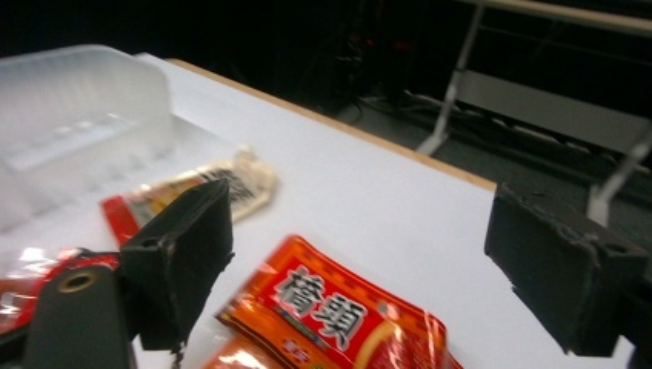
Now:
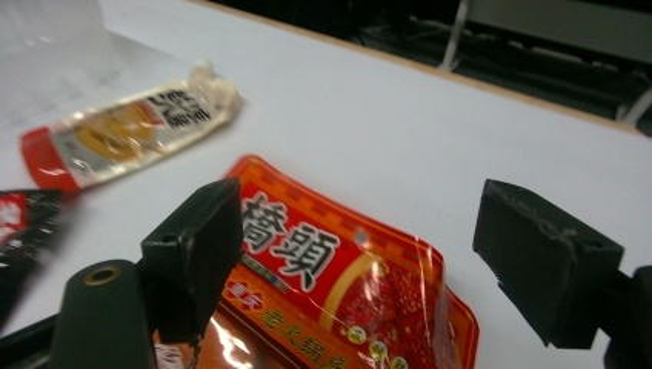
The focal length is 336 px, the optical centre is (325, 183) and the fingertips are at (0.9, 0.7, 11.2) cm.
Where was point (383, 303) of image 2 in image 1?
[401, 362]
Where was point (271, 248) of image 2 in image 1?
[312, 313]
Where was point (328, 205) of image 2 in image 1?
[356, 280]
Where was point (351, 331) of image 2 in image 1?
out of view
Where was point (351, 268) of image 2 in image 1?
[375, 332]
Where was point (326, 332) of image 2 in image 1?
out of view
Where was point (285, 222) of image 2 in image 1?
[322, 292]
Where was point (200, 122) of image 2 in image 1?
[246, 199]
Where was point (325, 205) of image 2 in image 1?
[353, 280]
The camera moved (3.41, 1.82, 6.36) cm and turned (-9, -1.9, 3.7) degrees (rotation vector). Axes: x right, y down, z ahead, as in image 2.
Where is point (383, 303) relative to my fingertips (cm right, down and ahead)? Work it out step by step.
Same point in image 1: (401, 362)
Lens distortion: small
Corrected for the turn = (401, 362) rotated by (9, 1.9, -3.7) degrees = (417, 295)
Parallax in x = 417 - 383 = 34 px
Pixels from centre = 417 - 325 = 92 px
Depth = (focal length * move right - pixels from centre * move ahead) / parallax = (336 * 3.41 - 92 * 6.36) / 34 = (1145.76 - 585.12) / 34 = 560.64 / 34 = 16.5 cm
Right of the camera = (x - centre x) * depth / focal length = (383 - 325) * 16.5 / 336 = 2.8 cm
Down from the camera = (y - centre y) * depth / focal length = (303 - 183) * 16.5 / 336 = 5.9 cm
From the fingertips = (right, down, depth) - fingertips = (2.8, 5.9, 16.5) - (0.9, 0.7, 11.2) = (1.9, 5.2, 5.3) cm
Would closing now pinch that exact spot? no
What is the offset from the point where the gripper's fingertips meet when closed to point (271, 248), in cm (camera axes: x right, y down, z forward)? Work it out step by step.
Same point in image 1: (312, 313)
Lens distortion: small
Corrected for the turn = (312, 313) rotated by (9, 1.9, -3.7) degrees = (330, 256)
Parallax in x = 330 - 271 = 59 px
Pixels from centre = 330 - 325 = 5 px
Depth = (focal length * move right - pixels from centre * move ahead) / parallax = (336 * 3.41 - 5 * 6.36) / 59 = (1145.76 - 31.8) / 59 = 1113.96 / 59 = 18.9 cm
Right of the camera = (x - centre x) * depth / focal length = (271 - 325) * 18.9 / 336 = -3.0 cm
Down from the camera = (y - centre y) * depth / focal length = (248 - 183) * 18.9 / 336 = 3.7 cm
From the fingertips = (right, down, depth) - fingertips = (-3.0, 3.7, 18.9) - (0.9, 0.7, 11.2) = (-3.9, 3.0, 7.7) cm
Would closing now pinch that exact spot? no
